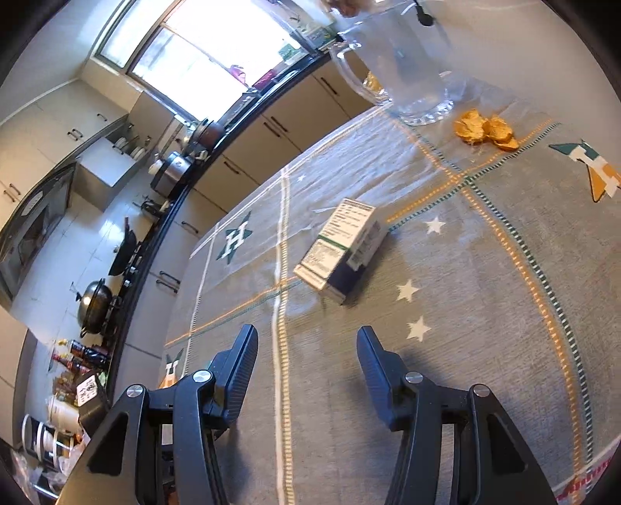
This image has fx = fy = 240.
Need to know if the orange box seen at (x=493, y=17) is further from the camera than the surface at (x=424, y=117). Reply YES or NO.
orange box not found

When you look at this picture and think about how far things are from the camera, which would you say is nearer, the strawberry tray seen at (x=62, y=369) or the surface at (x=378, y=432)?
strawberry tray not visible

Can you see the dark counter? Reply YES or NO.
YES

